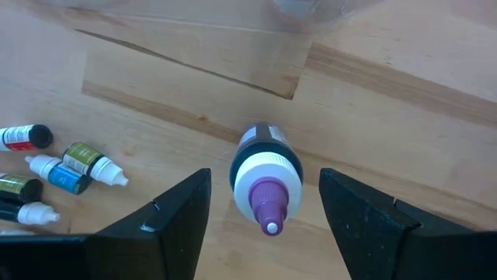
The gap from the gripper tips to the purple bottle is around 1.6 cm.
The gap from the gripper tips to the purple cap is around 2.3 cm.
